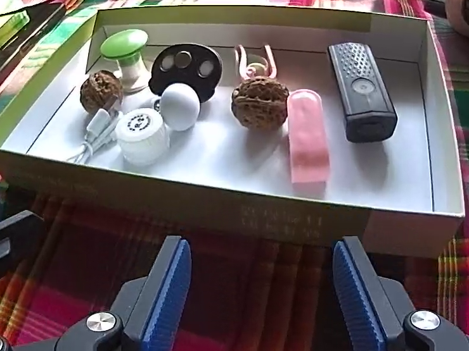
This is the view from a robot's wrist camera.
> Is the white ball near <178, 102> more than 3.4 cm in width? True or false?
False.
> What's the range from the camera to the pink clip near <308, 139> in cm?
Approximately 17.9 cm.
